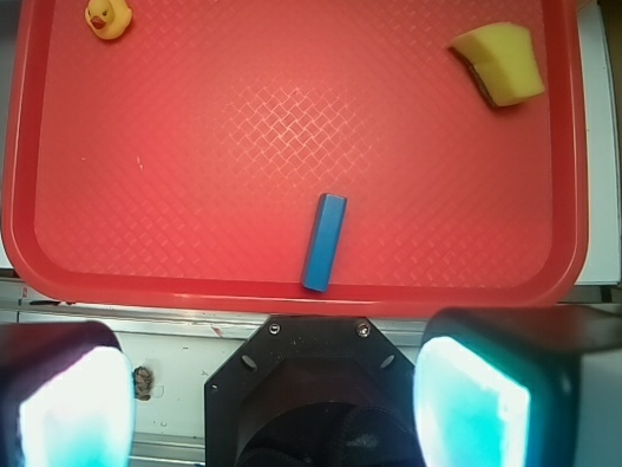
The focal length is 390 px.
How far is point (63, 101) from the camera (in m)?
0.290
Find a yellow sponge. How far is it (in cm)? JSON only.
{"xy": [502, 62], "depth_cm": 24.8}
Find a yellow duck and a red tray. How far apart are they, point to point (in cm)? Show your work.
Yellow duck: pixel (107, 13), depth ~ 27.2 cm
Red tray: pixel (21, 154), depth ~ 27.8 cm
Difference in the image plane ~ 12.0 cm
Depth difference = 27.8 - 27.2 = 0.6 cm
Distance = sqrt(difference in the image plane**2 + depth difference**2) = sqrt(12.0**2 + 0.6**2) = 12.0 cm
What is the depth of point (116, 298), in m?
0.269
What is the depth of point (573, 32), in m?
0.263
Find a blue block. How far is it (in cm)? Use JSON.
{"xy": [325, 240], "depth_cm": 25.1}
